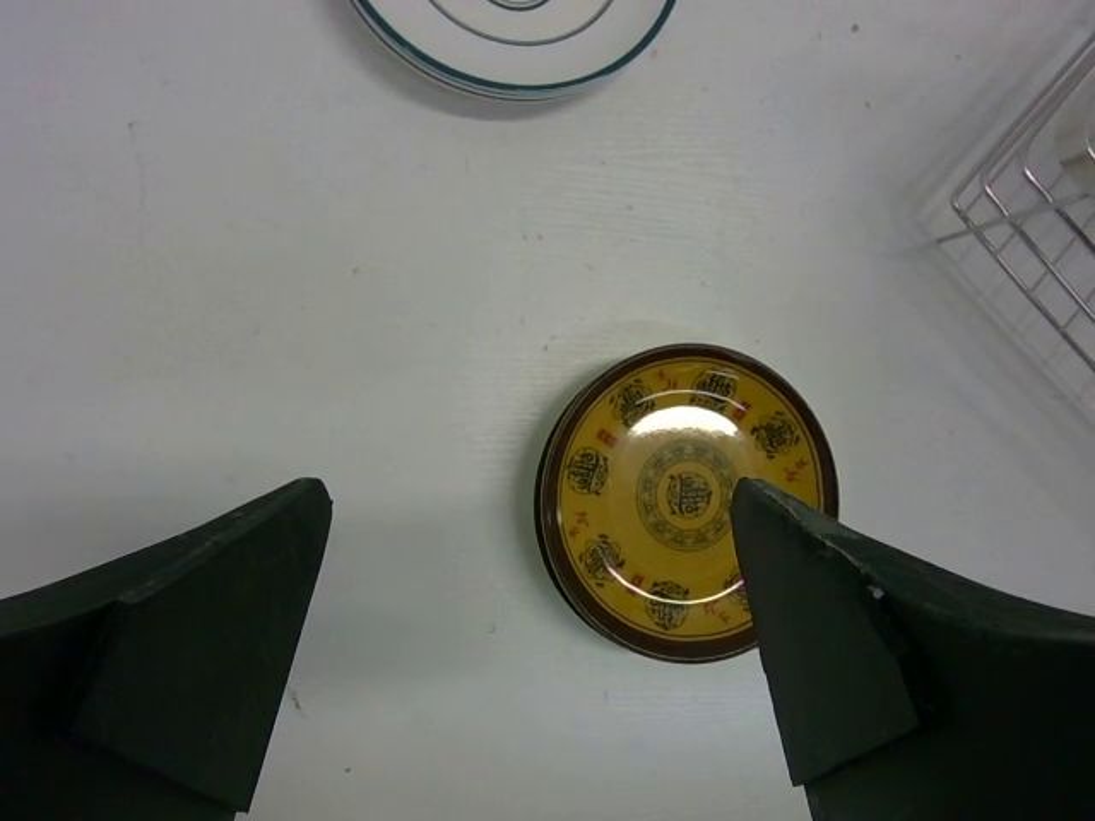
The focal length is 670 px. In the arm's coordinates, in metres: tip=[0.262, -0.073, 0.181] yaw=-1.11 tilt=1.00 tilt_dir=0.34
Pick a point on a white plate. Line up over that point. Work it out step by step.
White plate: pixel (522, 50)
Spot straight below the gripper: (471, 491)
Error right in the picture: about 0.021 m
Error up in the picture: about 0.217 m
Picture right, in the arm's axes = (cos(yaw), sin(yaw)) = (cos(-1.11), sin(-1.11)) = (0.445, -0.896)
Picture up, in the arm's axes = (-sin(yaw), cos(yaw)) = (0.896, 0.445)
Move = error right * picture right + error up * picture up = 0.021 * (0.445, -0.896) + 0.217 * (0.896, 0.445) = (0.204, 0.078) m
New position = tip + move = (0.262, -0.073) + (0.204, 0.078) = (0.466, 0.005) m
Distance to move = sqrt(0.204^2 + 0.078^2) = 0.218 m
Lined up before the move (within 0.02 m)? 0.218 >= 0.02, so no
